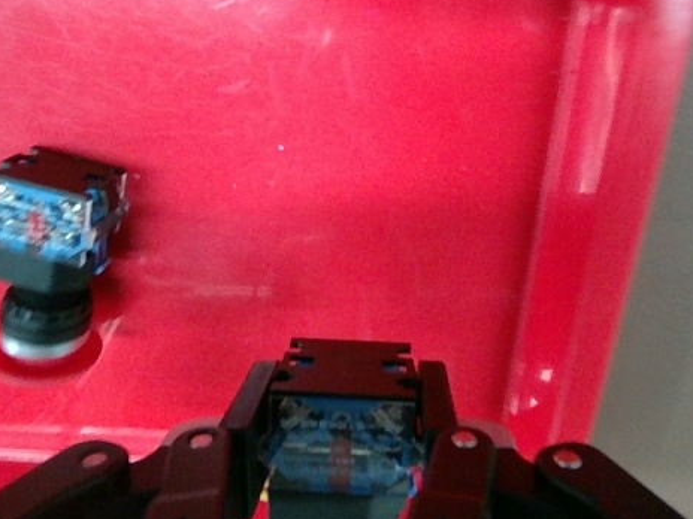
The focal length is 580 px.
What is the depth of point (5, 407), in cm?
24.9
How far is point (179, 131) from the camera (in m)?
0.197
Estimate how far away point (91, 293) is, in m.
0.211
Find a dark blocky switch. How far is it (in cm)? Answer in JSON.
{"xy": [342, 431], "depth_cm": 12.9}
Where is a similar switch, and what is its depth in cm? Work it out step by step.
Location: (45, 246)
Endpoints: (14, 357), (65, 150)
Span in pixels = sqrt((65 - 14)^2 + (357 - 150)^2) = 213 px
Physical span ≈ 7.3 cm
Depth = focal length * physical span / span in pixels = 580 * 7.3 / 213 = 19.9 cm
